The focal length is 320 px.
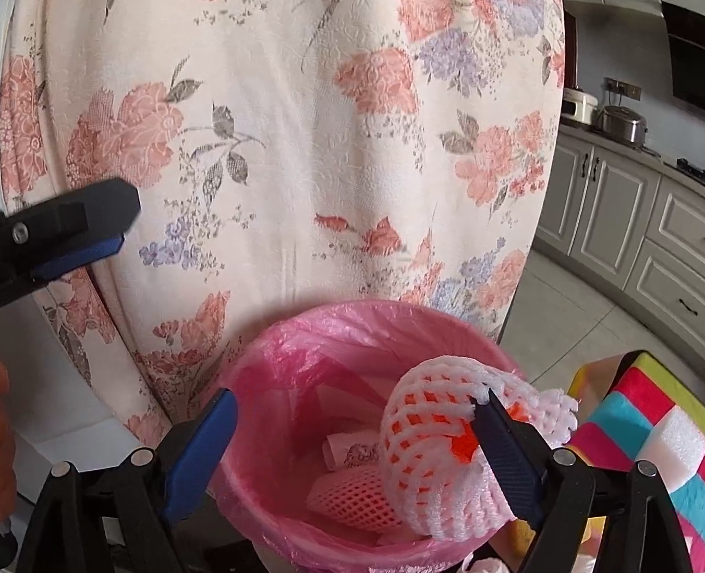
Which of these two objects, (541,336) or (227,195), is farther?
(541,336)

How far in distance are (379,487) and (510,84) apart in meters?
0.506

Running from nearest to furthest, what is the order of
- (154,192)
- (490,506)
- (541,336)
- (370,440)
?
(490,506)
(154,192)
(370,440)
(541,336)

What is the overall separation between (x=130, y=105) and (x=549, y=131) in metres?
0.526

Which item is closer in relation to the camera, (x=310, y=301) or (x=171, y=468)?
(x=171, y=468)

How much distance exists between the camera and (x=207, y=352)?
27.8 cm

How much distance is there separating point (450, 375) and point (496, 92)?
35.9cm

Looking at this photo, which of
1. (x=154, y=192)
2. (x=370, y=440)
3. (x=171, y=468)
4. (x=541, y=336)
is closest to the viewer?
(x=171, y=468)

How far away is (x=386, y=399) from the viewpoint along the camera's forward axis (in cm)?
38.3

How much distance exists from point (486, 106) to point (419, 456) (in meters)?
0.371

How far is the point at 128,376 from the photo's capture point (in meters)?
0.243

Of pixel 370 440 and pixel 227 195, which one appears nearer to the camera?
pixel 227 195

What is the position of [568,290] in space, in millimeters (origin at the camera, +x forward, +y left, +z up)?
(1414, -1132, -1)

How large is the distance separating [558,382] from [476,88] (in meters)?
1.093

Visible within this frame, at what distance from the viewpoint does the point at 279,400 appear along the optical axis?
299mm

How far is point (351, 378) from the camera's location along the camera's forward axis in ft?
1.188

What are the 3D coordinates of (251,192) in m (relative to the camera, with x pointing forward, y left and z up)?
(0.276, 0.092, 0.087)

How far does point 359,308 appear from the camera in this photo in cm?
31.3

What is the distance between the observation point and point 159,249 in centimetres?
21.4

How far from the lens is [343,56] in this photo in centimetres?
22.2

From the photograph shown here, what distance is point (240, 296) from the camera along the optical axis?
316 mm

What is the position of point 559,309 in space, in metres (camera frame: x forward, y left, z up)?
(1.304, -0.988, -0.097)

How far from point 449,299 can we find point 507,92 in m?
0.316
